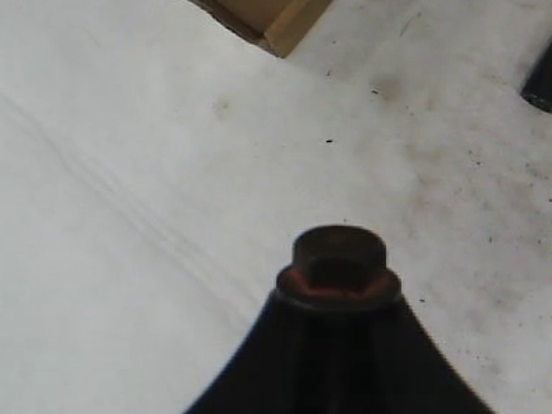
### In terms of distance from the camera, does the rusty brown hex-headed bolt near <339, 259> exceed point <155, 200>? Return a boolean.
false

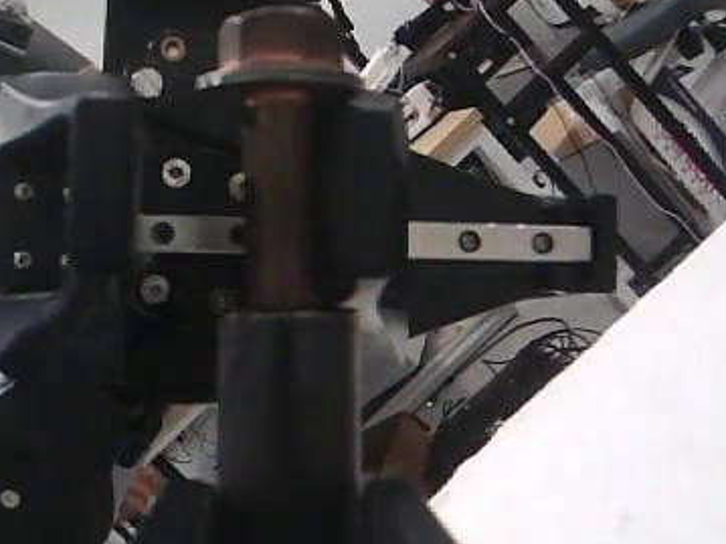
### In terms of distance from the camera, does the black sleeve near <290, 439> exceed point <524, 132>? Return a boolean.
false

